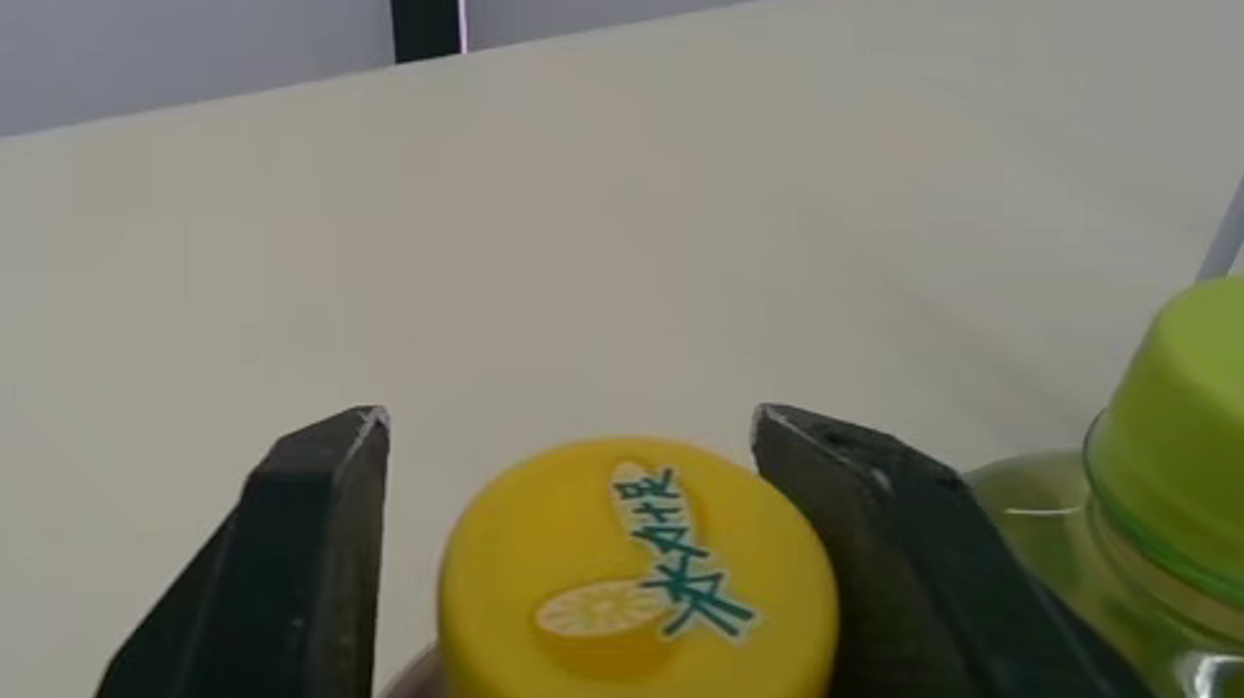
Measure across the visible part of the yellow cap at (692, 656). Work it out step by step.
True span ~ 2.7 cm
Edges: (442, 656), (832, 656)
Span in pixels = 832 - 442 = 390 px
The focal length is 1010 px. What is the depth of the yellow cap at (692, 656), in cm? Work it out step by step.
Depth = focal length * true span / span in pixels = 1010 * 2.7 / 390 = 7.0 cm
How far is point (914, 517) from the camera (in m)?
0.072
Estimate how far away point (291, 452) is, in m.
0.083
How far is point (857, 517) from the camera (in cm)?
7.6
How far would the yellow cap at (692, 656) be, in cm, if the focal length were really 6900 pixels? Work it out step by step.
Depth = focal length * true span / span in pixels = 6900 * 2.7 / 390 = 47.8 cm
